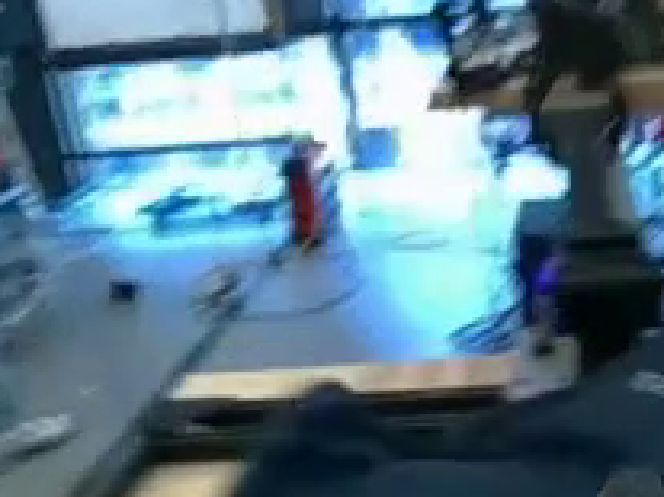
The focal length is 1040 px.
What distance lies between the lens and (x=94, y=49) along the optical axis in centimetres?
514.1

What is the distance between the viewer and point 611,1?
0.548 m

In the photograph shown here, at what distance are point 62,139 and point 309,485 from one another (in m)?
4.835

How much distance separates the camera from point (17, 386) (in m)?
3.603

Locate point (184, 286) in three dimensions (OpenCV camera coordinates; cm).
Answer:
(-54.3, 15.8, 427.4)

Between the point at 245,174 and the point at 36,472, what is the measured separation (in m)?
2.398

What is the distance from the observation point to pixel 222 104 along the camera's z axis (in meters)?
5.094

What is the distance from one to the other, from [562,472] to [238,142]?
454.8 centimetres

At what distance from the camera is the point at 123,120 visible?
521.3cm

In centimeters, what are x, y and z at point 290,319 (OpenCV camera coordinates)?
(-12.7, 24.9, 372.8)

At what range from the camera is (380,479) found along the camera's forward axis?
2.214 feet

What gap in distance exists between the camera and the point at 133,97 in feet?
16.949

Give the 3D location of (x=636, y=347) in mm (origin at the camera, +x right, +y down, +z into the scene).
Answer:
(220, 71, 728)

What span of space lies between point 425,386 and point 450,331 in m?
2.503

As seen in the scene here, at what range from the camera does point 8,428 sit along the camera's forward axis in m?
3.305

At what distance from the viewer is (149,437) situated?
0.858 meters
